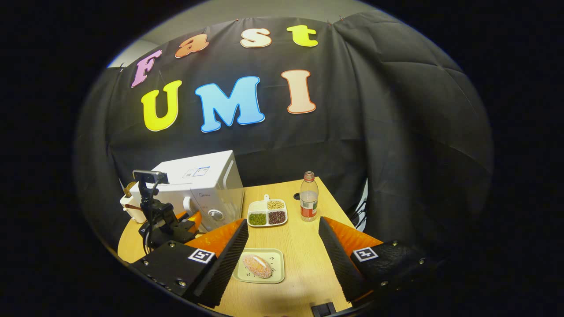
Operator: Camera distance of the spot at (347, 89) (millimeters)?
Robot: 635 mm.
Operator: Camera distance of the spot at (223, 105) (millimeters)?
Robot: 626 mm.
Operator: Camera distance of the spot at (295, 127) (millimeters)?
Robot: 739 mm.
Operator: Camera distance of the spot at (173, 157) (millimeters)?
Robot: 641 mm.
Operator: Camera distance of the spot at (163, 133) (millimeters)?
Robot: 574 mm.
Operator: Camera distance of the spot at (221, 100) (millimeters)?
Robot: 614 mm.
